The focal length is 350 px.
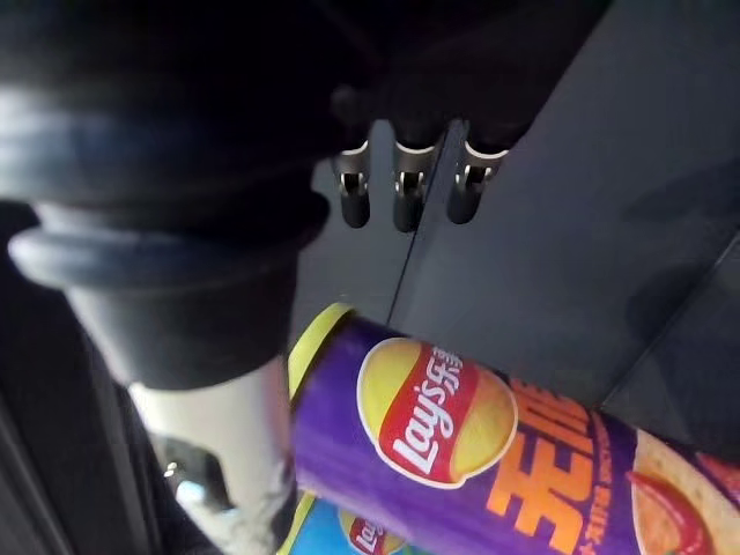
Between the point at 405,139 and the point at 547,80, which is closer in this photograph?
the point at 547,80

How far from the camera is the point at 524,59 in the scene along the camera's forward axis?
0.063 m

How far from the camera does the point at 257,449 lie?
0.072m

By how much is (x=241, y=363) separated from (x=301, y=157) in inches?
1.42

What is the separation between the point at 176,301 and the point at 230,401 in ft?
0.078

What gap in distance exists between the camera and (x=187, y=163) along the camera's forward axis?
42mm

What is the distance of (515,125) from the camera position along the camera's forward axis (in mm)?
82

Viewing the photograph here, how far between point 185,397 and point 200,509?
31mm

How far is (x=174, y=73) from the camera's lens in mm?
38

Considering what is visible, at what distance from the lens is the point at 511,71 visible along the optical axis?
65mm

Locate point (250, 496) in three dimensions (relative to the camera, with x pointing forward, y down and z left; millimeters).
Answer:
(76, 45, 24)

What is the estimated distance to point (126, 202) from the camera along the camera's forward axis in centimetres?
4.3

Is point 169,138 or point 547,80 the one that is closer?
point 169,138

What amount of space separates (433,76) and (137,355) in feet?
0.224

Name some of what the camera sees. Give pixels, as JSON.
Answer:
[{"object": "purple can", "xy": [486, 450]}]

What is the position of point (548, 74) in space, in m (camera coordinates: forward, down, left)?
(0.068, -0.041, -0.036)

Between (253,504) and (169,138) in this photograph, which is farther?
(253,504)

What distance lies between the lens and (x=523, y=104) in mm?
75
